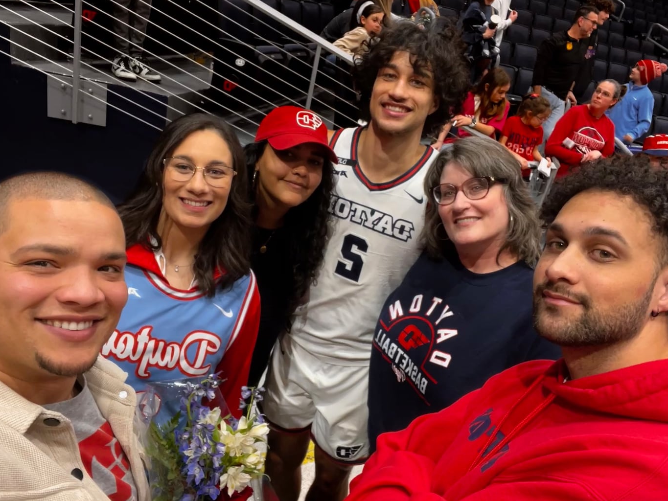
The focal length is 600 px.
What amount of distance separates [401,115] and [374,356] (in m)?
0.85

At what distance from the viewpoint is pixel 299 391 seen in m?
2.34

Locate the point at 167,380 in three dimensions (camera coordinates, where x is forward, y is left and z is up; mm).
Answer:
(1728, 483, -376)

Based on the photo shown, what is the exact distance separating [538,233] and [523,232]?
62mm

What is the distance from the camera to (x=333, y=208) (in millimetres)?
2210

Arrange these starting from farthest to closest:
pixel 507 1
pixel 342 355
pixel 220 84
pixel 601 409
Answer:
pixel 507 1 → pixel 220 84 → pixel 342 355 → pixel 601 409

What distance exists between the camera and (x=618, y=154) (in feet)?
4.41

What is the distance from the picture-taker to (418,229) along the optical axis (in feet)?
6.94

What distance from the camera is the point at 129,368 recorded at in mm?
1700

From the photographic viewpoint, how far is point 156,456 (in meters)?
1.25

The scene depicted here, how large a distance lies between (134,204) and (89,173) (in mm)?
1812

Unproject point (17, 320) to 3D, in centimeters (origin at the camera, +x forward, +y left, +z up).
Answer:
(106, 56, -12)

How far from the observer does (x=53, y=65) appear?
3.31 metres

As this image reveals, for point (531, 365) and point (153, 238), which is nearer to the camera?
point (531, 365)

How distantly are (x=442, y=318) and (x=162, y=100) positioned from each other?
2.31 m

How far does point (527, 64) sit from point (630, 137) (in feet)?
8.60

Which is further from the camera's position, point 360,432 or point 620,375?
point 360,432

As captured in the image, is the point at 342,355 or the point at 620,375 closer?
the point at 620,375

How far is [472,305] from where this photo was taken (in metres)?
1.71

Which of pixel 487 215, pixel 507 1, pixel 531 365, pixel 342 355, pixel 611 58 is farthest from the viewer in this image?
pixel 611 58

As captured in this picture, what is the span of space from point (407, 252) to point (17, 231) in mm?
1342

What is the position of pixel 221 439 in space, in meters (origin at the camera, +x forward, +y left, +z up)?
(1.24, 0.23, -0.39)

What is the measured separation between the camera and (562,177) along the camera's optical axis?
1426 millimetres
